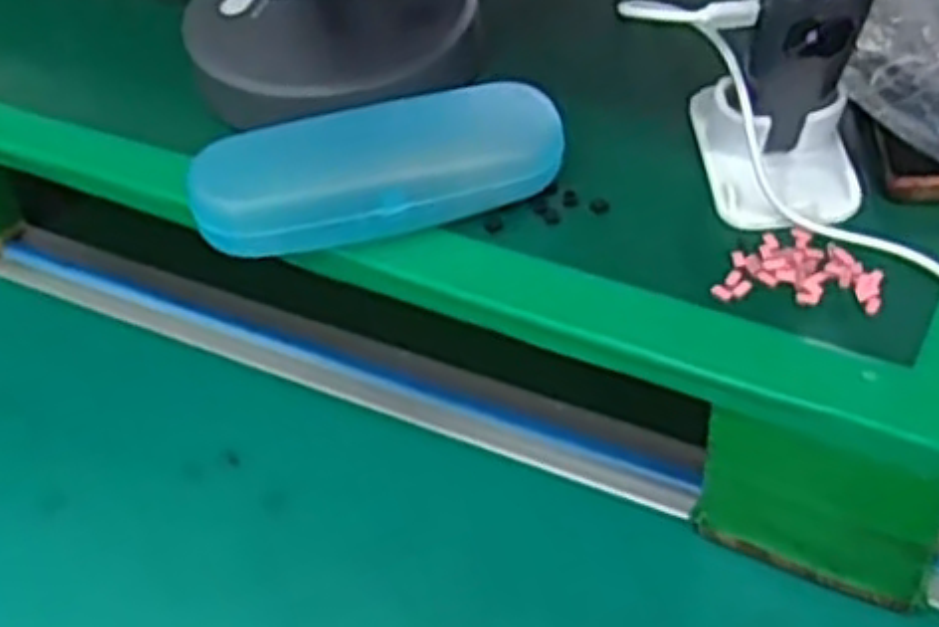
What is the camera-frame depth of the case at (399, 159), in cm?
50.2
